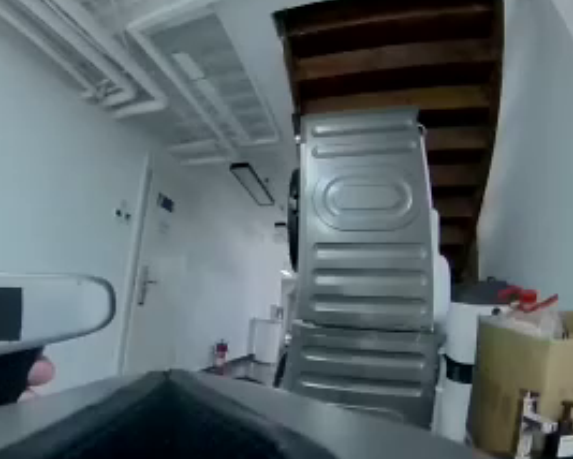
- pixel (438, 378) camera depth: 1.048 m
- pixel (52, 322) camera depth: 0.085 m
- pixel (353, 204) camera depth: 1.231 m
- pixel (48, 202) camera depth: 1.534 m
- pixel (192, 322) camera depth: 3.243 m
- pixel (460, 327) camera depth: 1.573 m
